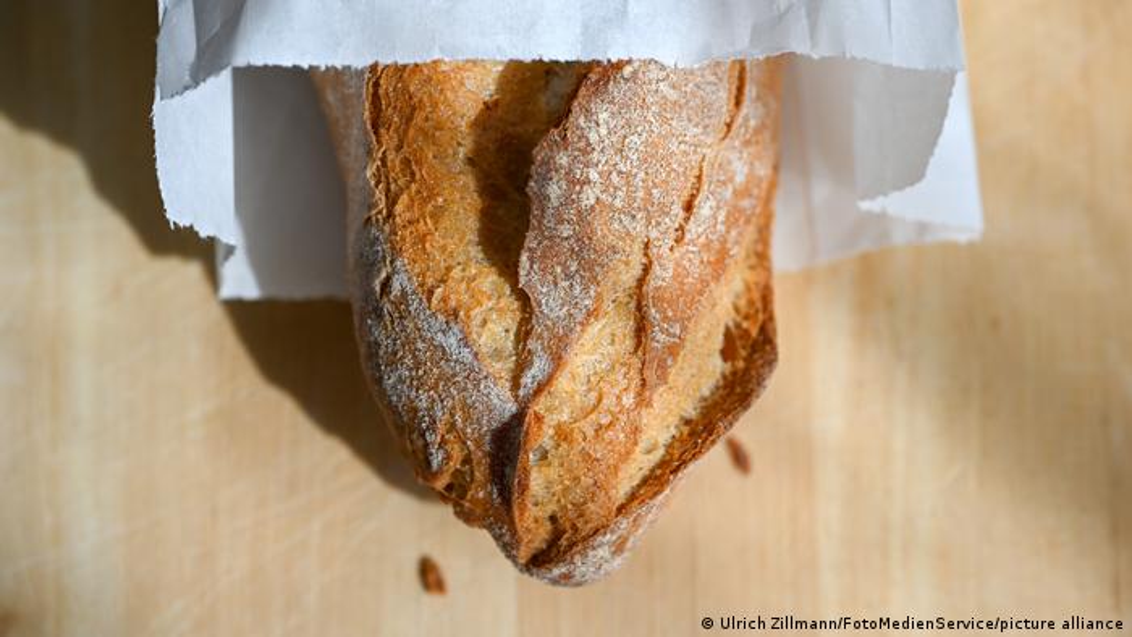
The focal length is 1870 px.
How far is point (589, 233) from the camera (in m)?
0.320
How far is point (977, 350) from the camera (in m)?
0.400
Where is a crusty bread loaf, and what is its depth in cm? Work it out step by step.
Location: (558, 283)
Opposite edges: (553, 65), (573, 579)
Size in pixels = sqrt((573 - 553)^2 + (579 - 65)^2) = 514 px
Actual size: about 9.0 cm
Distance from the camera = focal length * actual size / size in pixels = 1870 * 9.0 / 514 = 32.7 cm
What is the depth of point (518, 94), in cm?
32.8
